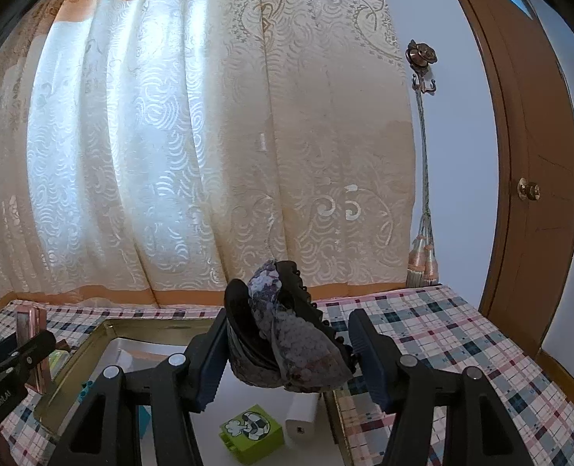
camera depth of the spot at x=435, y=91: 35.1 cm
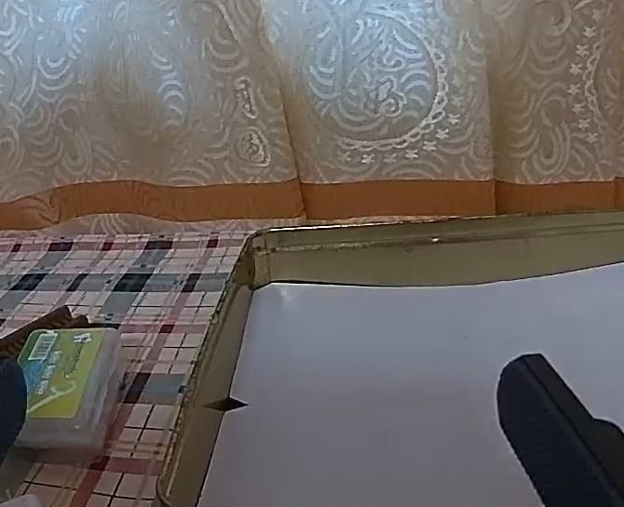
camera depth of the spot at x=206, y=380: 22.1 cm
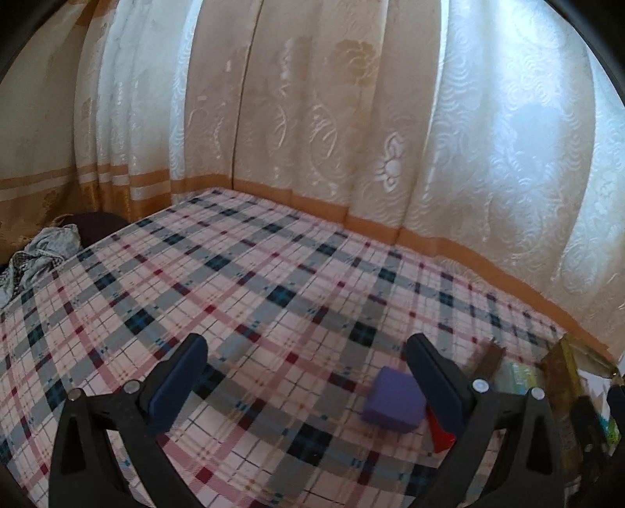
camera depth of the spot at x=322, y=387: 15.4 cm
